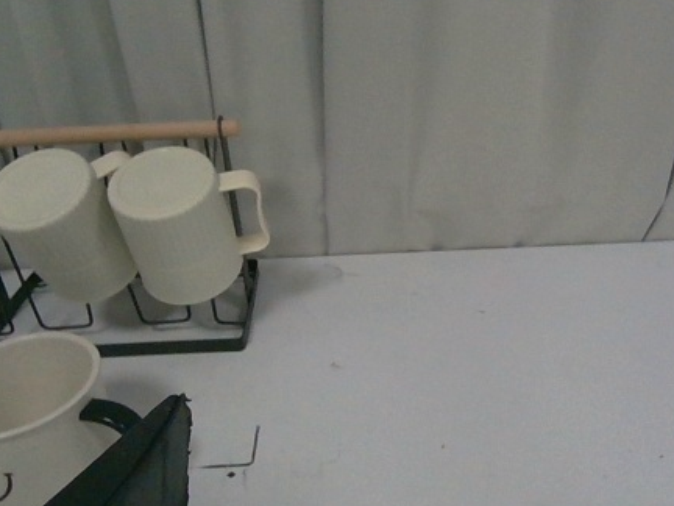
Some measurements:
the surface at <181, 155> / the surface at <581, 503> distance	0.356m
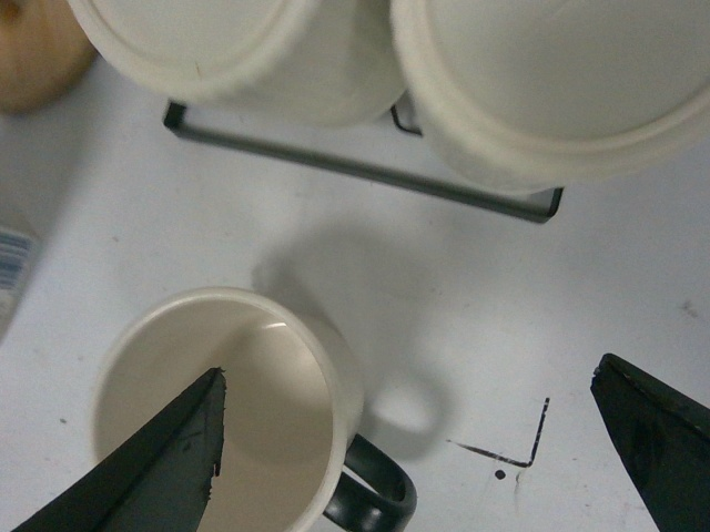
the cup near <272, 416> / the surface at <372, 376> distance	0.056m
